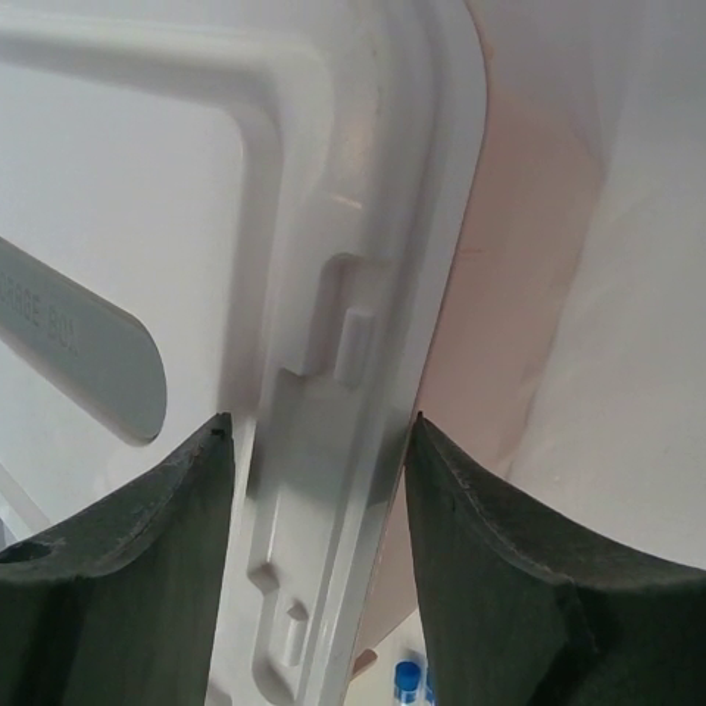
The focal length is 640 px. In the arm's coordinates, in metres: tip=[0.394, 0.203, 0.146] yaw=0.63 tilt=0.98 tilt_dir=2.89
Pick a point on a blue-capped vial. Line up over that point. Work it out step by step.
Blue-capped vial: pixel (405, 669)
Where the gripper would land: (319, 425)
Offset right in the picture ≈ -0.063 m (measured in the arm's xy plane; from this camera angle, the point appears right of the landing spot)
Offset up in the picture ≈ -0.174 m
Picture right, in the arm's axes = (cos(yaw), sin(yaw)) = (cos(0.63), sin(0.63)) = (0.808, 0.589)
Picture up, in the arm's axes = (-sin(yaw), cos(yaw)) = (-0.589, 0.808)
Move = offset right × picture right + offset up × picture up = -0.063 × (0.808, 0.589) + (-0.174) × (-0.589, 0.808) = (0.052, -0.178) m
New position = tip + move = (0.394, 0.203) + (0.052, -0.178) = (0.446, 0.025) m
Distance to move = √(0.052² + (-0.178)²) = 0.185 m
Lined up before the move (within 0.02 m)? 0.185 ≥ 0.02, so no
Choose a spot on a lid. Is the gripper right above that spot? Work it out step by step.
Lid: pixel (189, 162)
Where the gripper would land: (319, 425)
Offset right in the picture ≈ -0.029 m
Offset up in the picture ≈ 0.061 m
Picture right, in the arm's axes = (cos(yaw), sin(yaw)) = (cos(0.63), sin(0.63)) = (0.808, 0.589)
Picture up, in the arm's axes = (-sin(yaw), cos(yaw)) = (-0.589, 0.808)
Move = offset right × picture right + offset up × picture up = -0.029 × (0.808, 0.589) + 0.061 × (-0.589, 0.808) = (-0.059, 0.032) m
New position = tip + move = (0.394, 0.203) + (-0.059, 0.032) = (0.335, 0.235) m
Distance to move = √((-0.059)² + 0.032²) = 0.067 m
Lined up (within 0.02 m)? 0.067 ≥ 0.02, so no
